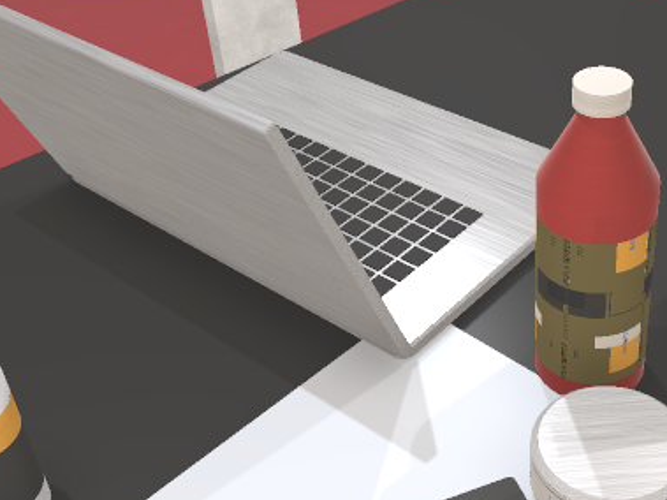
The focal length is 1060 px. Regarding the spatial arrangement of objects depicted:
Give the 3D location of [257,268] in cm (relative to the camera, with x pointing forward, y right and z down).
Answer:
(71.3, -4.9, 1.2)

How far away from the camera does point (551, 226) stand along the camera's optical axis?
559 mm

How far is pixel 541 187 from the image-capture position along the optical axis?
0.56 meters

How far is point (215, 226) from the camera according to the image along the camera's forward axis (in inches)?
27.29

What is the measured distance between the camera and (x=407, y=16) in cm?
105.0

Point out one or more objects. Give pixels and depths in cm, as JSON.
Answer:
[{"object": "bottle", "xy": [595, 242], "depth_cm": 54.7}, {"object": "laptop", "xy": [243, 183], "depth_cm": 57.6}, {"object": "can", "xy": [611, 465], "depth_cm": 53.9}]

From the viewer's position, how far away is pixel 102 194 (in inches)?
33.08

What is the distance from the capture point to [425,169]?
80.7 cm

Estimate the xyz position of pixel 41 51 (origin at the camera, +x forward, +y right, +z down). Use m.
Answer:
(0.622, -0.166, -0.114)

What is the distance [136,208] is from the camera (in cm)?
80.6

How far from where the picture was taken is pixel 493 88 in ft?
3.02
